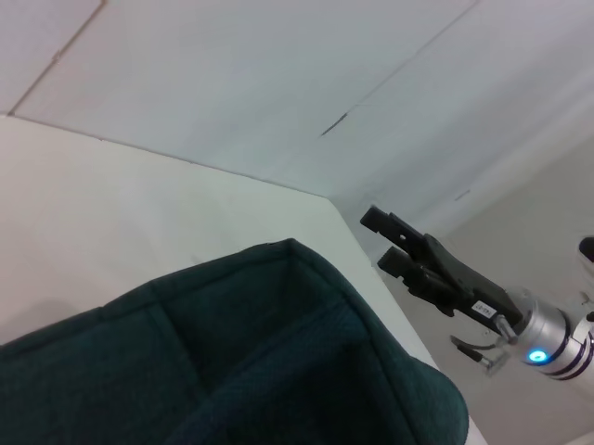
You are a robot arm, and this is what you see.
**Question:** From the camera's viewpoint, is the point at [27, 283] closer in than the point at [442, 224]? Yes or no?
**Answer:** yes

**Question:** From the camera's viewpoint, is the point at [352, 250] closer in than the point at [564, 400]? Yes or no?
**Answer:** yes

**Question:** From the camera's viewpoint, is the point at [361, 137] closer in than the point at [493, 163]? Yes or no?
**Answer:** yes

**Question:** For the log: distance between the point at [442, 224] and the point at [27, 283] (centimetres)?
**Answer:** 139.7 cm

